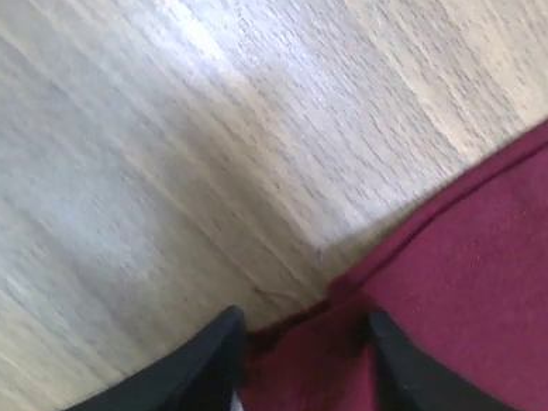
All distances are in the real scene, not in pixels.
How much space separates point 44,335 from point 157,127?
0.062 meters

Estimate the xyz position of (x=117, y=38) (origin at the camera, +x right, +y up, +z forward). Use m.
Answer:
(-0.037, 0.040, 0.139)

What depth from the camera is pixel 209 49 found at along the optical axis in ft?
0.465

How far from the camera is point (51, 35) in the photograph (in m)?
0.138

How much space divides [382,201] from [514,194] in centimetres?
3.9

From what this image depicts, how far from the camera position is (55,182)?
14.3cm

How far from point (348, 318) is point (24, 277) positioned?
3.37 inches

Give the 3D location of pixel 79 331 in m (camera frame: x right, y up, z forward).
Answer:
(-0.051, -0.034, 0.149)

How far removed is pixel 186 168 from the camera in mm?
145

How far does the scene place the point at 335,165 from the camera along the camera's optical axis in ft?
0.488

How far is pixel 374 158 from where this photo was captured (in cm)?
14.9

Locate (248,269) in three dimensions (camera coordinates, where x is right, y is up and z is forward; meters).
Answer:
(-0.007, -0.017, 0.150)

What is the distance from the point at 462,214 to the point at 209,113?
7.5cm

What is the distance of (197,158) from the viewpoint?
0.476 ft

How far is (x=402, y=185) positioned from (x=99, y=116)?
0.263 feet

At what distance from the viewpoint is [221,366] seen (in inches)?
4.52

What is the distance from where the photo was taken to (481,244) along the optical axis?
0.154m

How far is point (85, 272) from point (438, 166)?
0.099 m
